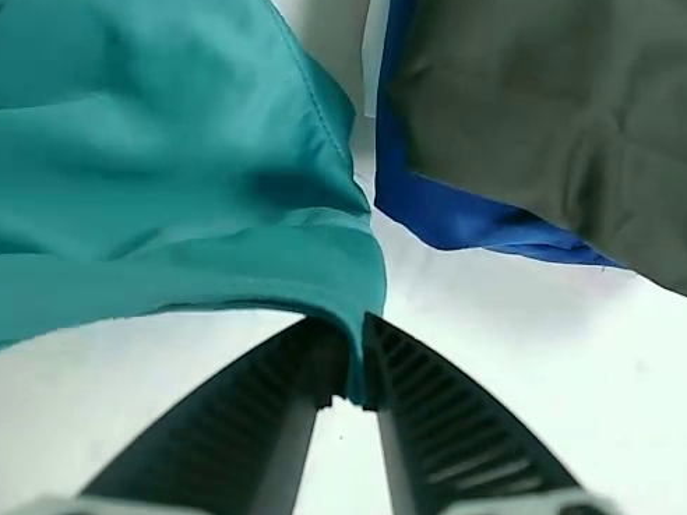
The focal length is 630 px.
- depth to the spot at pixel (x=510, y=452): 9.0 centimeters.
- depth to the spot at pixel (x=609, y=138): 18.3 centimeters.
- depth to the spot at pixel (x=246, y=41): 22.0 centimeters.
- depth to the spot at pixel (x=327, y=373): 12.7 centimeters.
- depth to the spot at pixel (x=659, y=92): 19.2 centimeters.
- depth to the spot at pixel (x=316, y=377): 12.2 centimeters.
